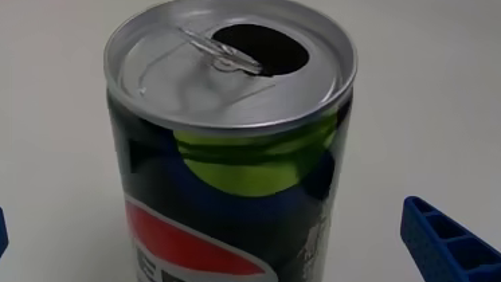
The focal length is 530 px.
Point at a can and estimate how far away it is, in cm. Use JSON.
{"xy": [231, 200], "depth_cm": 9.9}
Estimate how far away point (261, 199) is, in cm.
9.9
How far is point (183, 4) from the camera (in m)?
0.126
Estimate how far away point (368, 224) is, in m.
0.197
